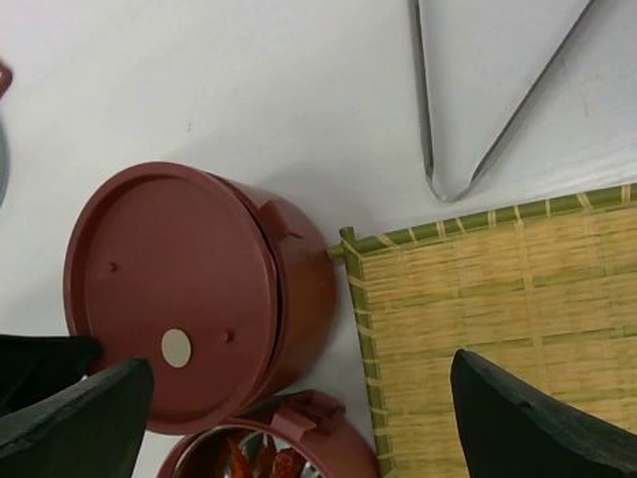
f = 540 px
(1) fingertips to the lid seen at x=169, y=264 under 0.1 m?
Options: No | Yes
Solution: No
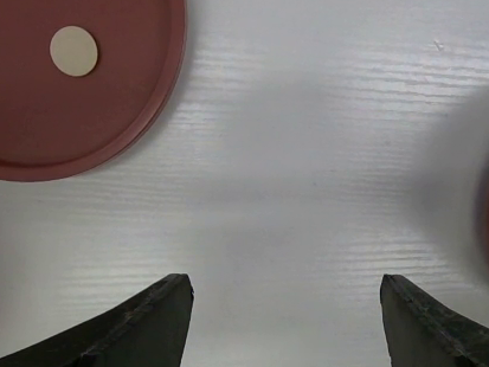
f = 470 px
(2) fingertips to the red lid seen at x=4, y=116 under 0.12 m?
Options: No | Yes
Solution: No
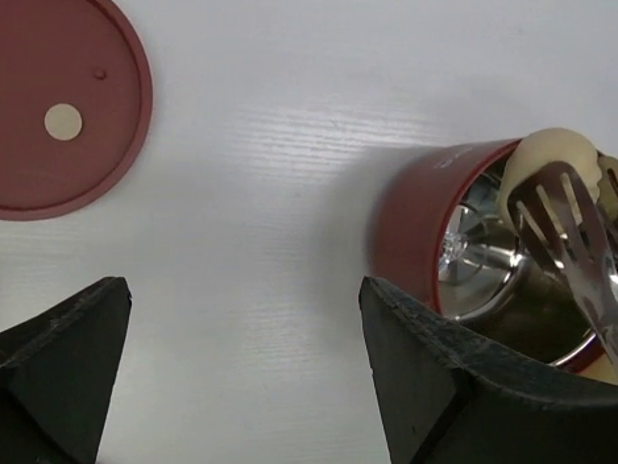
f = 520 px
(3) fingertips to the red lid seen at x=15, y=77 under 0.3 m?
Options: No | Yes
Solution: Yes
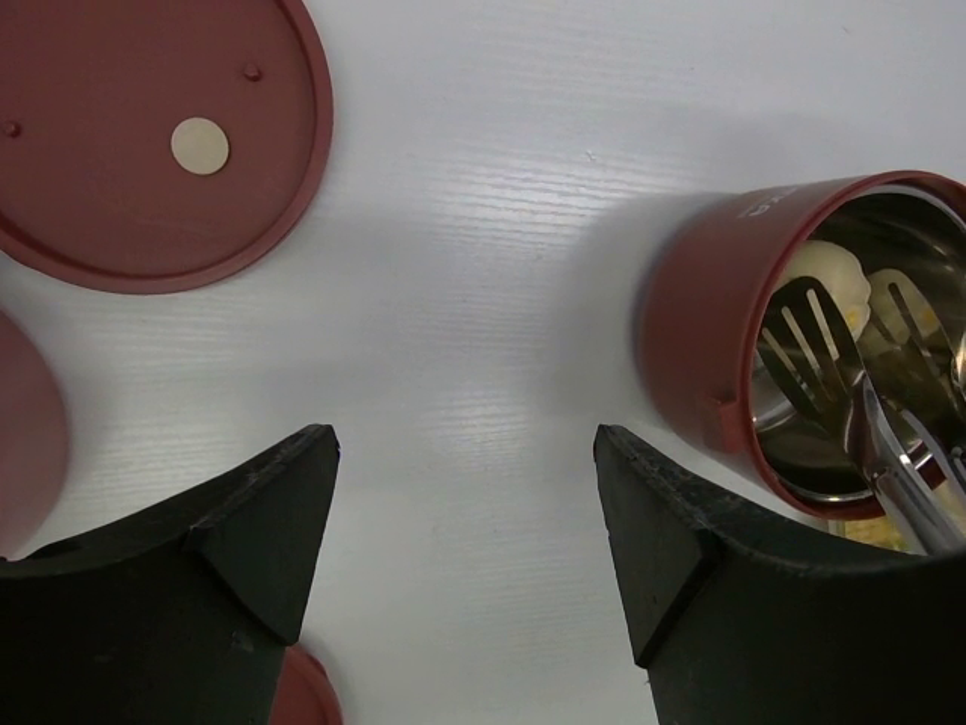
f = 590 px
(4) fingertips to the dark-red round lid seen at x=166, y=124 under 0.24 m?
Options: No | Yes
Solution: Yes
